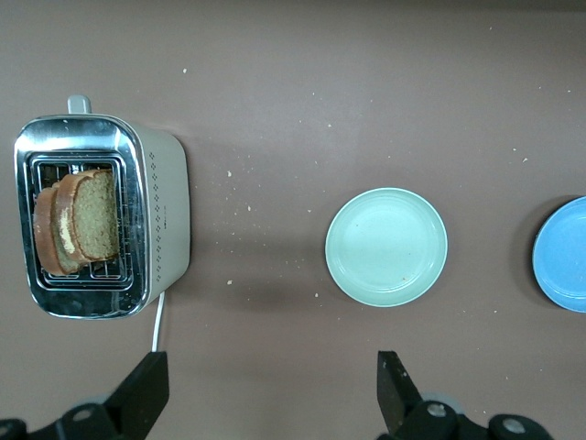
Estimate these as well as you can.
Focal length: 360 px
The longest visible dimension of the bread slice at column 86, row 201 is 4 in.
